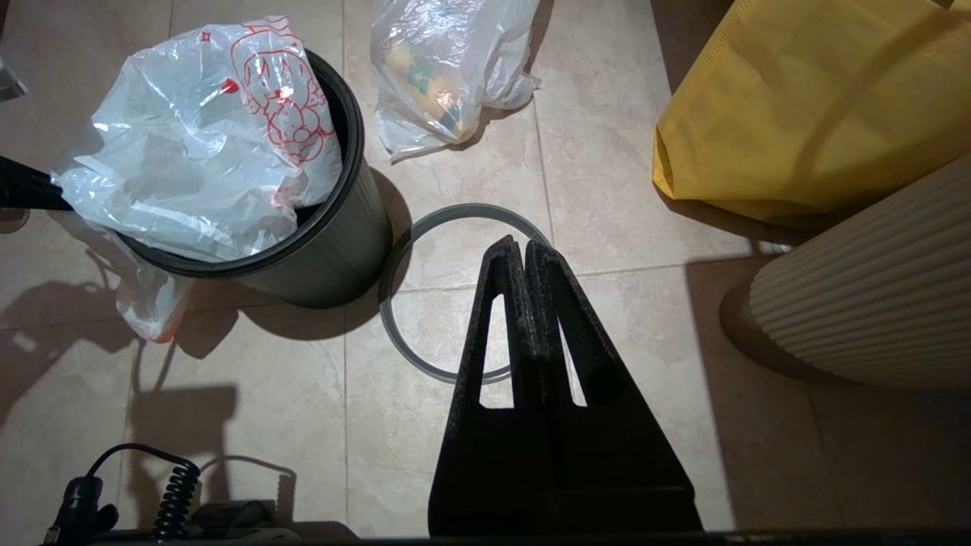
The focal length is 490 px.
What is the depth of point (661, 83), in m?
0.745
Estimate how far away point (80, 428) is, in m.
0.658
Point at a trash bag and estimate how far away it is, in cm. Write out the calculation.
Location: (450, 44)
Edge pixels: (377, 80), (534, 77)
Size in pixels = √((534 - 377)² + (80 - 77)²) = 157 px
Physical size ≈ 22.9 cm
Distance from the camera = focal length × physical size / size in pixels = 490 × 22.9 / 157 = 71.5 cm
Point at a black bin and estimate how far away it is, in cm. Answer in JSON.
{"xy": [318, 268], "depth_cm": 51.2}
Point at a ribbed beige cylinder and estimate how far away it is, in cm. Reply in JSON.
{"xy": [861, 300], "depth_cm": 40.7}
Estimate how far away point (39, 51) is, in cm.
79.8
